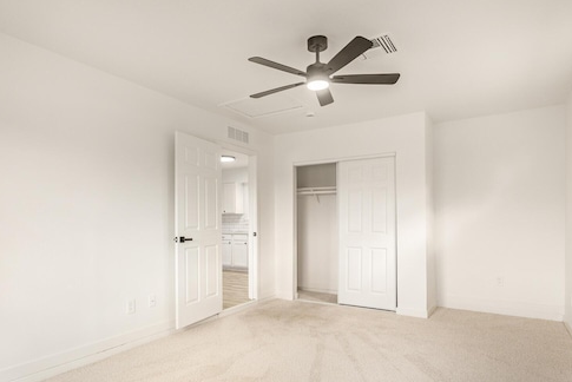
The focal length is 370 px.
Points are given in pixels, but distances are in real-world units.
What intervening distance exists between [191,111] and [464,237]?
3.91 m

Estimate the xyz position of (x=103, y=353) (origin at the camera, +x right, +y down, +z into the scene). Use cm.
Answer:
(-160, 142, 315)

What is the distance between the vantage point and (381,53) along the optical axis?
304cm

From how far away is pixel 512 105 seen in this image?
182 inches

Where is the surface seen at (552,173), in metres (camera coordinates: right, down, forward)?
(3.21, -0.21, 4.70)

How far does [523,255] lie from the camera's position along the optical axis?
15.9ft

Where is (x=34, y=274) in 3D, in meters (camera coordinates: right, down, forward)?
(-1.93, 0.64, 2.72)

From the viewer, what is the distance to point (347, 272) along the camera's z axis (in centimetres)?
527

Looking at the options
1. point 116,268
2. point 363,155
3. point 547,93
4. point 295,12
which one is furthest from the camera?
point 363,155

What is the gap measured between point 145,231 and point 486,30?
3.37m

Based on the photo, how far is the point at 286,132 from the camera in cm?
567

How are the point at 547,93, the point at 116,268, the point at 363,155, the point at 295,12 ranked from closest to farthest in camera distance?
the point at 295,12 → the point at 116,268 → the point at 547,93 → the point at 363,155

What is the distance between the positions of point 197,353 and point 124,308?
812 mm

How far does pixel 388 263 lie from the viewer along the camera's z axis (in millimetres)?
4968

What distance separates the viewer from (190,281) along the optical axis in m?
4.00

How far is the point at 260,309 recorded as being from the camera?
495 centimetres

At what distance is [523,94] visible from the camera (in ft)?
14.0

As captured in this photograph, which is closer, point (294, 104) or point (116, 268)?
point (116, 268)

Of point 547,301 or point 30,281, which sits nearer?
point 30,281

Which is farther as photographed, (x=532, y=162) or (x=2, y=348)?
(x=532, y=162)

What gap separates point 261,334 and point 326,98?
8.02 feet

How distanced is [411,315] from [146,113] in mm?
3891

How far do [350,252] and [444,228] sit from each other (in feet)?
4.30
